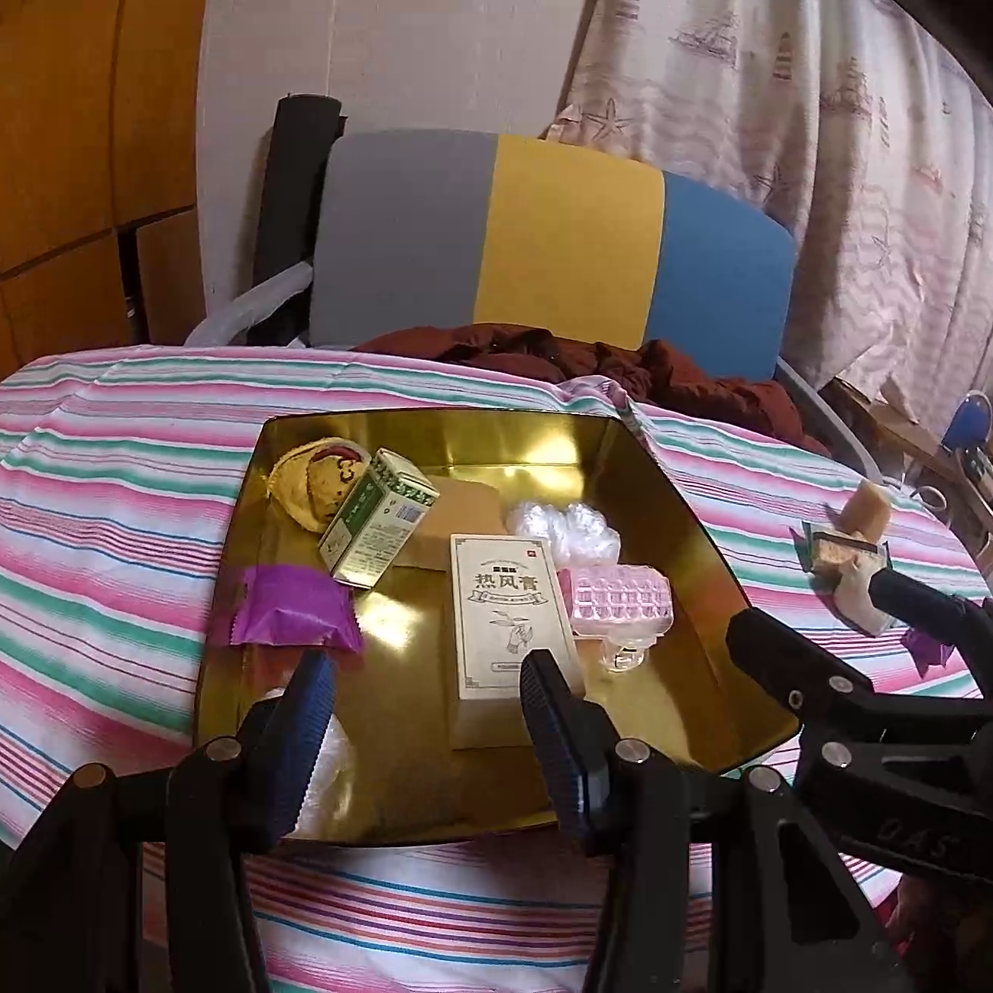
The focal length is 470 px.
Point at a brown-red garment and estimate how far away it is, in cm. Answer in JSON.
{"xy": [655, 373], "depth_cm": 75.1}
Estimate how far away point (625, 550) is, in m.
0.315
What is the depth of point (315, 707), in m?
0.099
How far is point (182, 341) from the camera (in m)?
1.187
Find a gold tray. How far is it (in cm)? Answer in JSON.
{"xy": [409, 790], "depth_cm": 19.3}
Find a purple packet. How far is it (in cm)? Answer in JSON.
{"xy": [290, 605], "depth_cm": 22.5}
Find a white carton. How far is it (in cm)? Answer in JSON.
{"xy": [506, 594], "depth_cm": 20.8}
